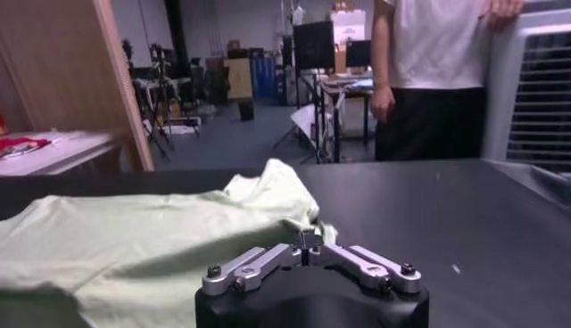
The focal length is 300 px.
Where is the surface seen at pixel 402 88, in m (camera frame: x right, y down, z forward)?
(0.417, -0.290, 1.055)

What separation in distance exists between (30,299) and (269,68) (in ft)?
25.670

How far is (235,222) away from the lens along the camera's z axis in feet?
1.427

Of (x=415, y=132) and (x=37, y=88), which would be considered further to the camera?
(x=37, y=88)

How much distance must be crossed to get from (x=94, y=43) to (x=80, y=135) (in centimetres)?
52.8

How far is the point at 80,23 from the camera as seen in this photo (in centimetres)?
134.6

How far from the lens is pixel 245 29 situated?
734.1cm

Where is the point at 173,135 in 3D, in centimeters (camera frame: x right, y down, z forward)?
(-182.8, -55.0, 471.7)

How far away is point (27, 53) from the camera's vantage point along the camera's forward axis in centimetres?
134.9

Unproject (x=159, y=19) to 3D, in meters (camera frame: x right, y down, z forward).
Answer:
(-2.913, -3.417, 6.637)

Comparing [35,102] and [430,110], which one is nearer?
[430,110]

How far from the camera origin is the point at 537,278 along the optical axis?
0.990 feet

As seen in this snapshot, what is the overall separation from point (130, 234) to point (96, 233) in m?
0.059

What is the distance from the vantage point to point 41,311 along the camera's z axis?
300mm

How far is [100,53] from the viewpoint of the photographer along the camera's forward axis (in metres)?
1.400

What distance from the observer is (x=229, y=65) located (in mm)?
7513

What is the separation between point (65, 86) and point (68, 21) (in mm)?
293

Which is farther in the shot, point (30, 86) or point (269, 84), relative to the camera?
point (269, 84)

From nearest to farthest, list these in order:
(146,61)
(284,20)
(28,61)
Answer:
1. (28,61)
2. (146,61)
3. (284,20)

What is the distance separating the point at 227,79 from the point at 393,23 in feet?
23.329

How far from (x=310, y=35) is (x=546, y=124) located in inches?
62.58

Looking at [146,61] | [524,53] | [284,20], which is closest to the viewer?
[524,53]

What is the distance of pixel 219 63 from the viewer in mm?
7475
